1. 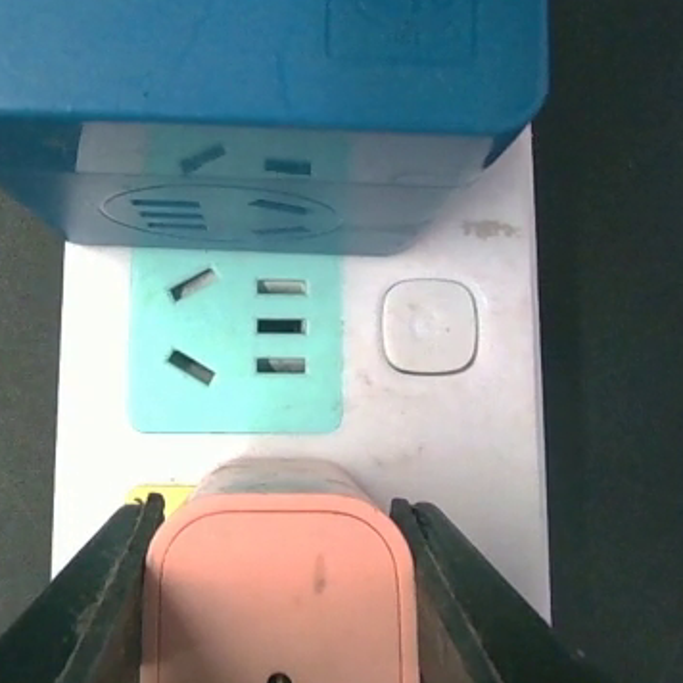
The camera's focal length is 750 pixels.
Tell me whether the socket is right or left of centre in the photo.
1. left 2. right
1
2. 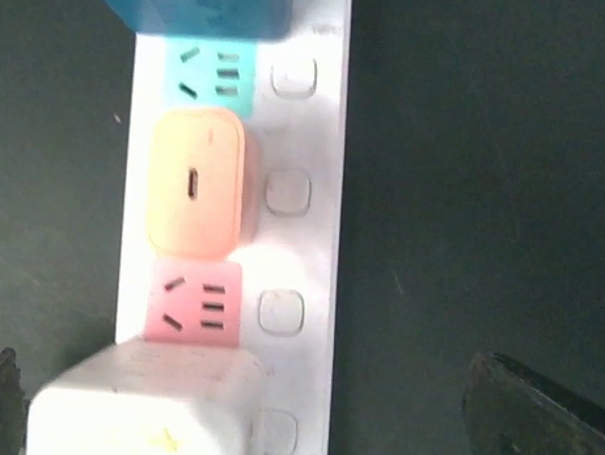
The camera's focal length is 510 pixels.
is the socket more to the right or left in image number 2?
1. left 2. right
1
